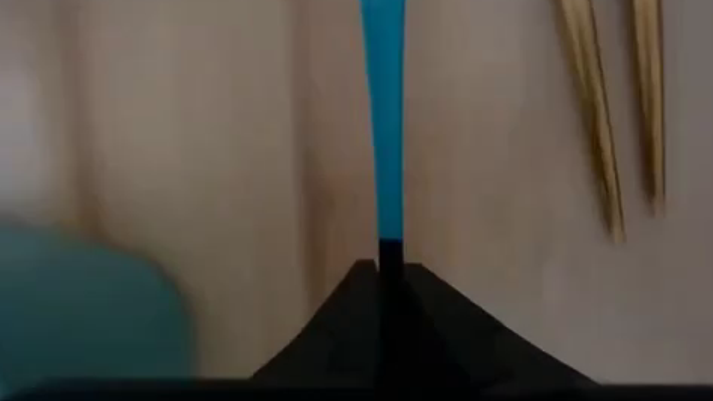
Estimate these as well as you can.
Prompt: Along the viewing direction, how far away is pixel x=519, y=109?
Response: I'd estimate 0.135 metres.

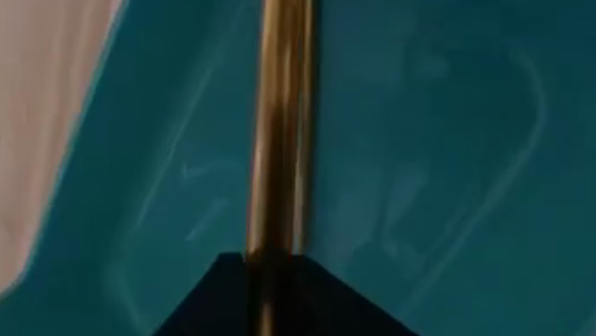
Prompt: Along the viewing direction, how far away is the teal bin located at x=501, y=221?
Response: I'd estimate 0.199 metres.

